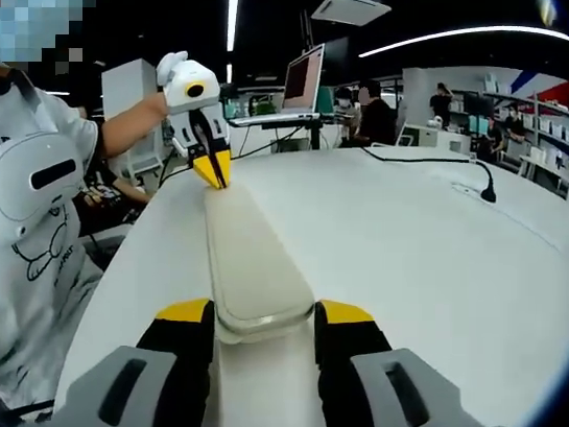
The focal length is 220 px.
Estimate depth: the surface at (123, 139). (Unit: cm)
~31.4 cm.
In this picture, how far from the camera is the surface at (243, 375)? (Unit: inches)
~3.8 in.
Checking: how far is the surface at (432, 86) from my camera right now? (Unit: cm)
~352.1 cm.
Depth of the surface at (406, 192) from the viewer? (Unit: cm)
~33.4 cm.
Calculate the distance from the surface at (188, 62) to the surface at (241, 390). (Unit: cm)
~34.0 cm.
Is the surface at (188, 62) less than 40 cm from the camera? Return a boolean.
True
